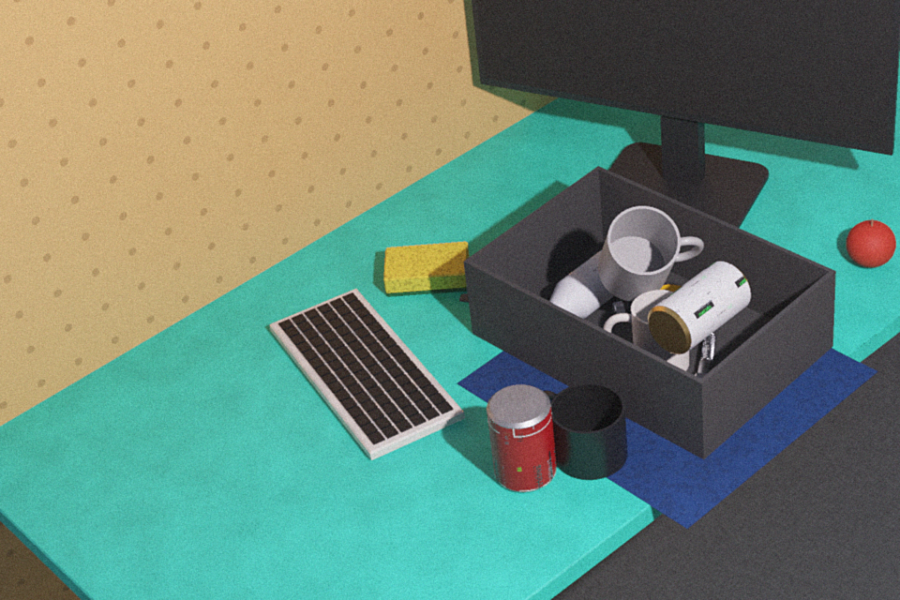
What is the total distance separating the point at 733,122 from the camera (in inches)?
96.59

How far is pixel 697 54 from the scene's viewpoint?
7.916 feet

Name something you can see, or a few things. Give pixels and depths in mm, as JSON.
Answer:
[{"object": "can", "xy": [521, 438], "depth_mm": 2075}, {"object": "keyboard", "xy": [366, 373], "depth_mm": 2305}]

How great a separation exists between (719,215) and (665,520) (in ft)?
2.902

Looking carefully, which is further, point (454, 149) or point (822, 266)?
point (454, 149)

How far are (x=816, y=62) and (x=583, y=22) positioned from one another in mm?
324

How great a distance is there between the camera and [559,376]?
227.4cm

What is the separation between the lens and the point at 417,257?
2461 millimetres

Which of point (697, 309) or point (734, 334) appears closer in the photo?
point (697, 309)

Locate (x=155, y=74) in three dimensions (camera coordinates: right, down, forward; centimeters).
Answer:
(-36.6, -28.0, 225.5)

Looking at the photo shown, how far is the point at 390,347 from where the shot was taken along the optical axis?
2.344 metres

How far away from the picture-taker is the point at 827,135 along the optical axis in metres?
2.397

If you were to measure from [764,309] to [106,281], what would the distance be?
2.777 ft

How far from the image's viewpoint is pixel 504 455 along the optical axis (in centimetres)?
210.0

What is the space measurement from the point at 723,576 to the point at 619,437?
1074 mm

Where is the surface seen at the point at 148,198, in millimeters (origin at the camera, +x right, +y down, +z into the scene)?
(-387, -130, 2332)

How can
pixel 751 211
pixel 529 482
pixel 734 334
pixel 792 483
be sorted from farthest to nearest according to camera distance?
pixel 792 483 → pixel 751 211 → pixel 734 334 → pixel 529 482

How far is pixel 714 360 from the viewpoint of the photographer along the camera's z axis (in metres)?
2.276
